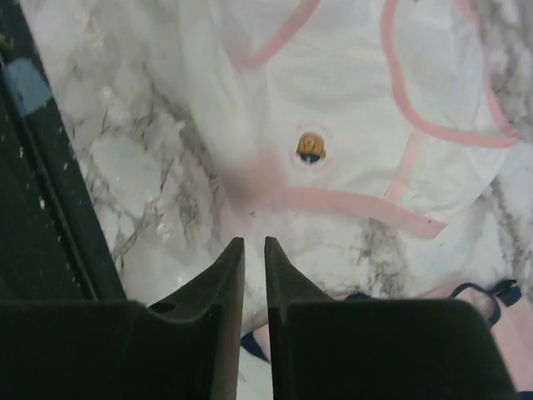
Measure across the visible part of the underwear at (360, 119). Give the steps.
Physical size ≈ 24.4 cm
Edge pixels: (194, 119), (505, 119)
Size in pixels = 505 - 194 = 311 px
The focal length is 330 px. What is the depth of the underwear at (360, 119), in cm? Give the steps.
Distance from the camera = focal length · physical size / size in pixels = 330 · 24.4 / 311 = 25.9 cm
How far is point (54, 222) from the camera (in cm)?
22.8
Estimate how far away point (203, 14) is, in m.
0.215
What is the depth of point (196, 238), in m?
0.242
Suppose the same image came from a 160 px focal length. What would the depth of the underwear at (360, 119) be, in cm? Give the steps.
Distance from the camera = focal length · physical size / size in pixels = 160 · 24.4 / 311 = 12.6 cm
